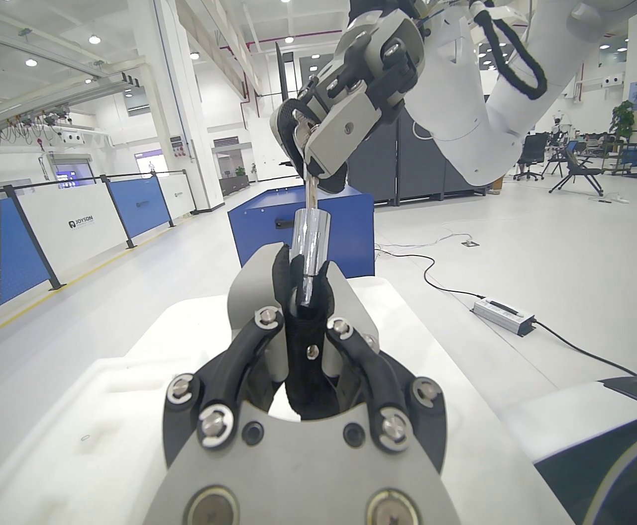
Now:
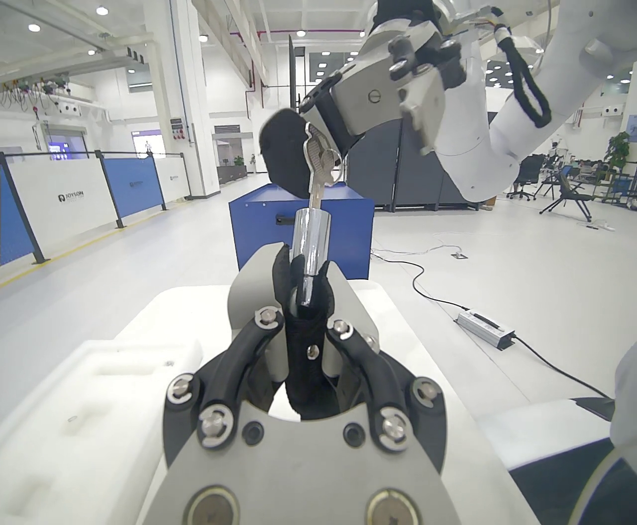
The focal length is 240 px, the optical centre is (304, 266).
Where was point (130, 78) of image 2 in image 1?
[128, 102]
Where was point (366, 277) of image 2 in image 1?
[373, 273]
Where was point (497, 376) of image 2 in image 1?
[520, 363]
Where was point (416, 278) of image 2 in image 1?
[427, 270]
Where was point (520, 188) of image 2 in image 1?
[527, 168]
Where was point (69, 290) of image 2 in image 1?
[86, 312]
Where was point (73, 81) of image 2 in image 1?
[74, 110]
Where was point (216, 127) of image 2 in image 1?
[215, 141]
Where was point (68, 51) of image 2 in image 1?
[66, 82]
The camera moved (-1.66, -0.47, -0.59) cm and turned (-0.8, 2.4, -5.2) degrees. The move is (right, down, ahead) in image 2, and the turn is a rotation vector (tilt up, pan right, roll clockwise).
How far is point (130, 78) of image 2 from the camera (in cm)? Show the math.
Match in image 1: (128, 102)
Lens distortion: too large to triangulate
Depth by eye ≈ 491.6 cm
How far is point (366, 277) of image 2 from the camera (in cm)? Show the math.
Match in image 1: (373, 273)
Lens distortion: small
Without the rotation = (373, 273) rotated by (0.8, -2.4, 5.2) degrees = (361, 275)
Parallax in x = 361 - 366 = -5 px, too small to triangulate
Depth by eye ≈ 72.8 cm
